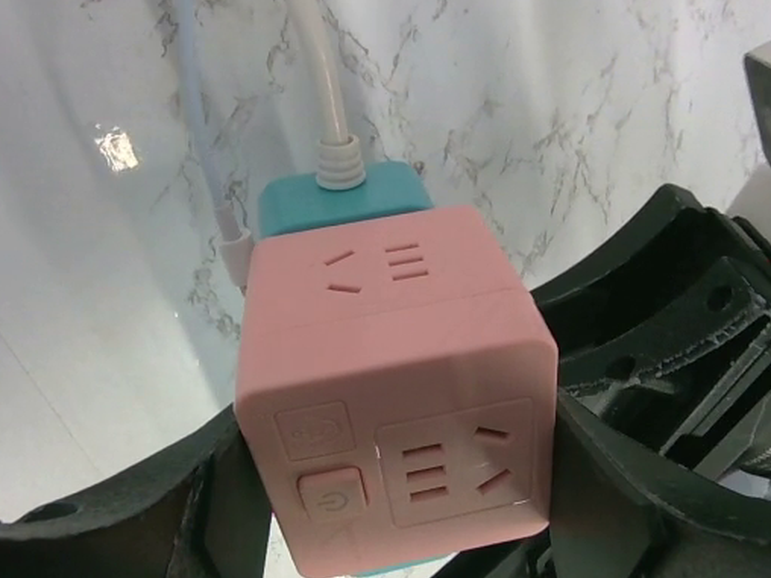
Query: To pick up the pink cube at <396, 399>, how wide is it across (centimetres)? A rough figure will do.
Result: About 6 cm.
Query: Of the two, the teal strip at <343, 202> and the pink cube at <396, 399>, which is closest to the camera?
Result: the pink cube
